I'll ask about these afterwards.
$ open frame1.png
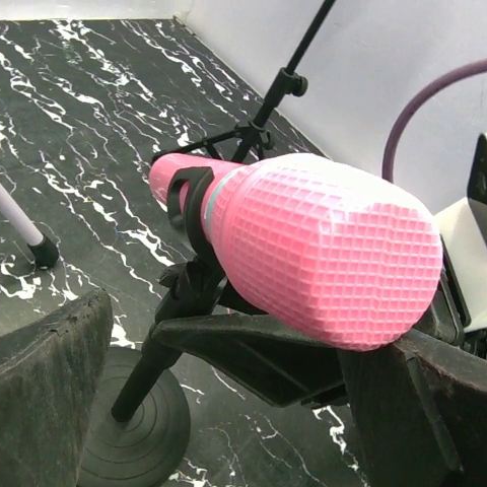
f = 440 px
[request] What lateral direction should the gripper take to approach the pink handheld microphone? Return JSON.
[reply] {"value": "right"}
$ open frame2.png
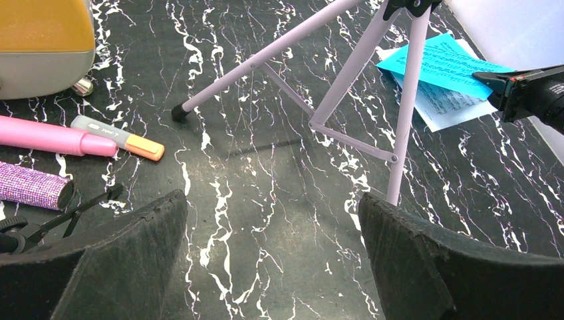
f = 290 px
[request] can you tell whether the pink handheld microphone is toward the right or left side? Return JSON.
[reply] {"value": "left"}
